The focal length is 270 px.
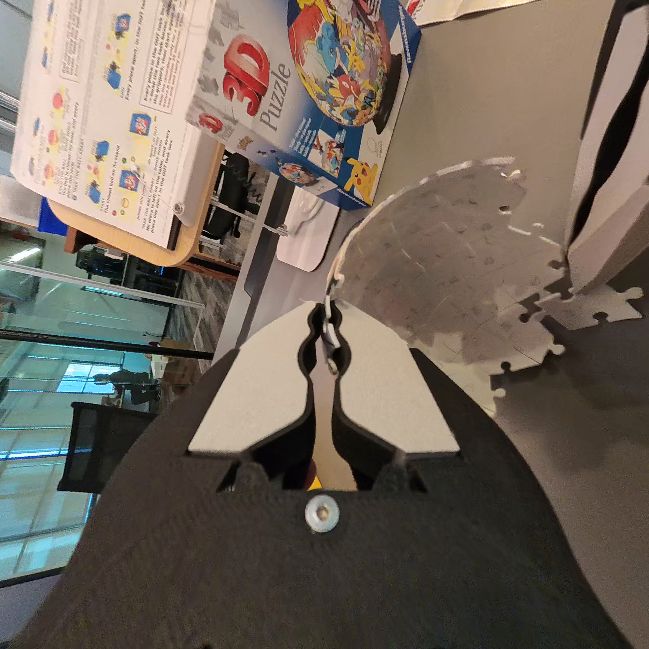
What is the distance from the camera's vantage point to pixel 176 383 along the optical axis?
150.79 inches

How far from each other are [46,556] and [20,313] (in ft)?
12.15

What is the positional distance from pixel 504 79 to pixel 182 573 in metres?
0.33

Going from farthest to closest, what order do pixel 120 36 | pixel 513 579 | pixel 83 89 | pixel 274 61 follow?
pixel 83 89 > pixel 120 36 > pixel 274 61 > pixel 513 579

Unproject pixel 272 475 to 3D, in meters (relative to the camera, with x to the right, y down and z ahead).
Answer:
(-0.014, 0.039, 0.071)

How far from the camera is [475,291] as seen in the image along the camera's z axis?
0.568 ft

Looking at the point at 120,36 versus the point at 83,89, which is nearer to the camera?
the point at 120,36

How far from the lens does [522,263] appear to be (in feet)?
0.50

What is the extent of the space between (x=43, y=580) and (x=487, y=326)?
1.75 m

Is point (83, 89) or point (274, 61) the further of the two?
point (83, 89)

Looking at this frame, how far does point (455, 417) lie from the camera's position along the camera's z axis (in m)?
0.07

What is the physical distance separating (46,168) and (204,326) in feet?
12.38

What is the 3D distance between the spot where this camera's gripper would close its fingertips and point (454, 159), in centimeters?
19.7

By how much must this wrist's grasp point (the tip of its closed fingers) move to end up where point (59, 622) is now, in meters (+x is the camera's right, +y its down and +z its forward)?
(-0.039, 0.054, -0.103)

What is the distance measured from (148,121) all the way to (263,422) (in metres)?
0.41

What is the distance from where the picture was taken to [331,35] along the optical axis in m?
0.24

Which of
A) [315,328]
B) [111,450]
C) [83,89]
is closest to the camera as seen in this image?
[315,328]

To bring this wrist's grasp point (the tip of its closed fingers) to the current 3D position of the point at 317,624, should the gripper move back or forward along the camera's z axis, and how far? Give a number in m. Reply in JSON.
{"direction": "back", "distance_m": 0.105}

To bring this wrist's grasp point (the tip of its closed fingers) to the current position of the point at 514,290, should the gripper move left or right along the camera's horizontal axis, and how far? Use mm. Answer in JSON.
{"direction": "right", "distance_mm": 113}

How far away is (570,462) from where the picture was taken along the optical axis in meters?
0.14

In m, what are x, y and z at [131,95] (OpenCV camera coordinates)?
(-0.223, -0.265, 0.315)

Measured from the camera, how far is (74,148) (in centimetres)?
34.1

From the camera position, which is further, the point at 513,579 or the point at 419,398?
the point at 419,398

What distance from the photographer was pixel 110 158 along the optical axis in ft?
1.09

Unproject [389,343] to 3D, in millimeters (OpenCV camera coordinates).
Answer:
(23, 7, 97)

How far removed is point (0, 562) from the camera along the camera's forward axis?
341.8 cm

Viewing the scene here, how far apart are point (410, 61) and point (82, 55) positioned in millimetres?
380
